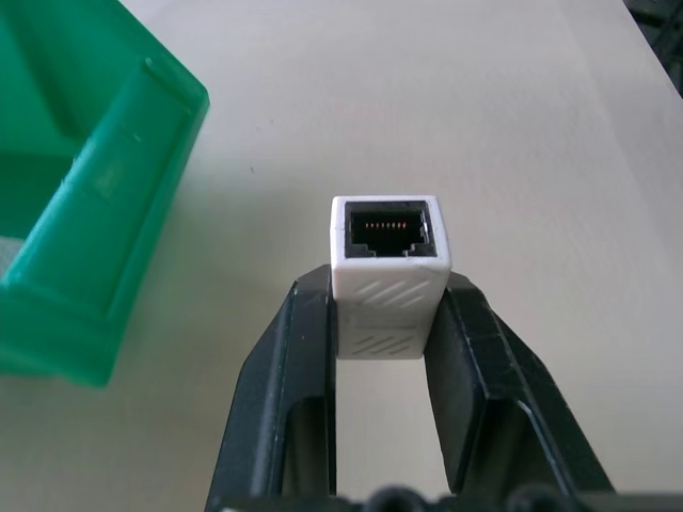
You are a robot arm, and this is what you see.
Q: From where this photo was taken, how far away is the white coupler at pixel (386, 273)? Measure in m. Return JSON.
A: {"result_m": 0.073}
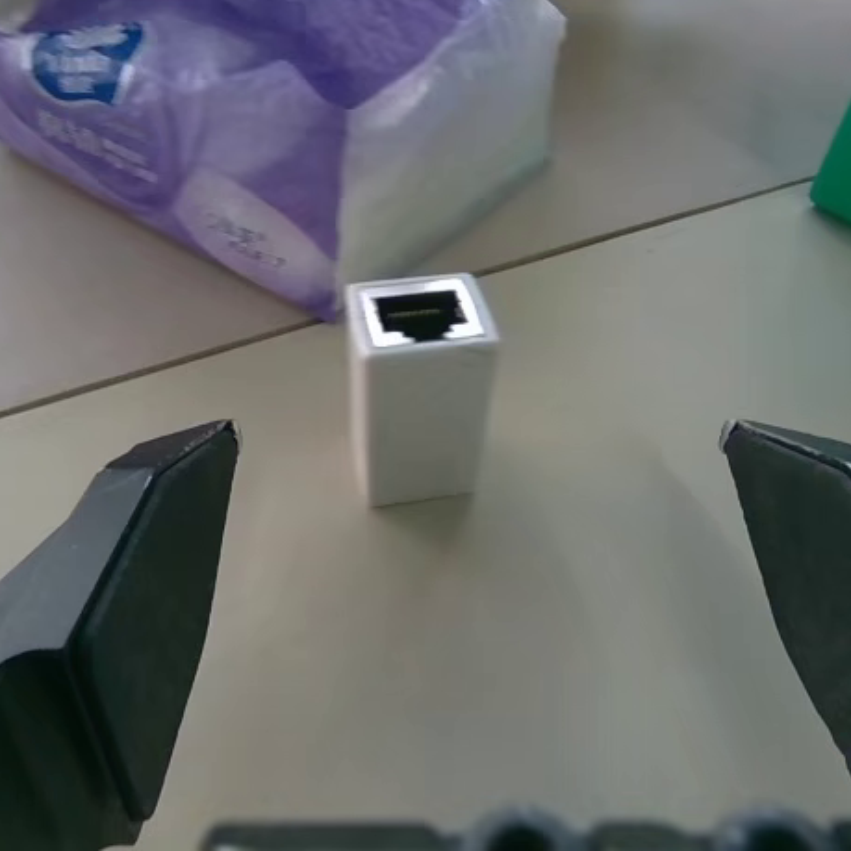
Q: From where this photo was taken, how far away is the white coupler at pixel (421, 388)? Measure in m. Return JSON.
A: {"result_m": 0.111}
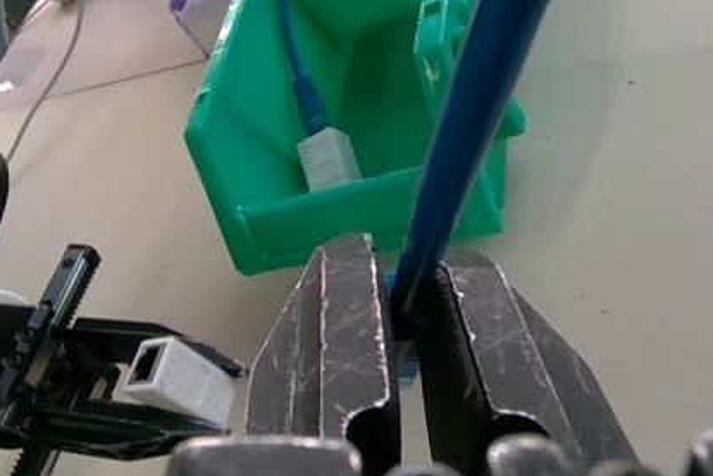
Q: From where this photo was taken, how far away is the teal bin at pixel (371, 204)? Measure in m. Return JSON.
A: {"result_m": 0.254}
